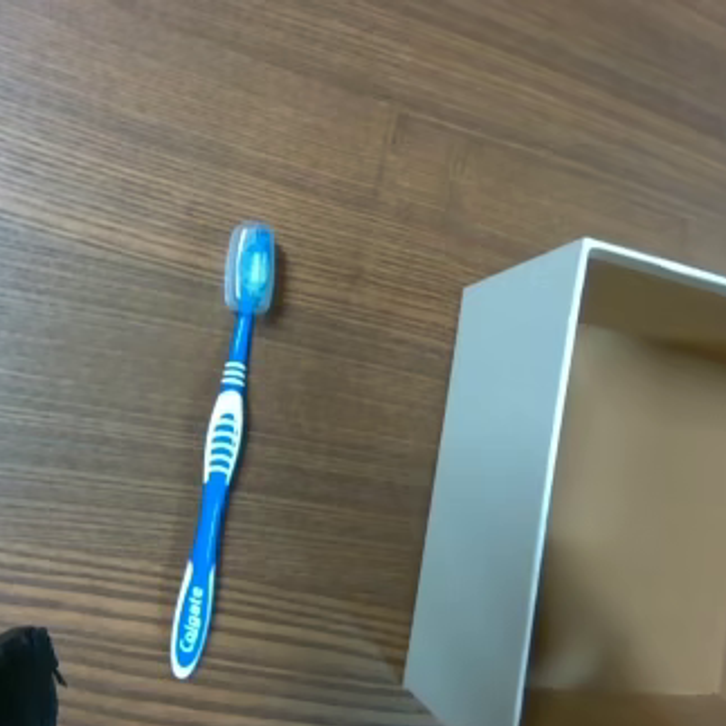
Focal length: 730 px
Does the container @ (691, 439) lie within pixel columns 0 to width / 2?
No.
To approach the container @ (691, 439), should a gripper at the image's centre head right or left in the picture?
Right.
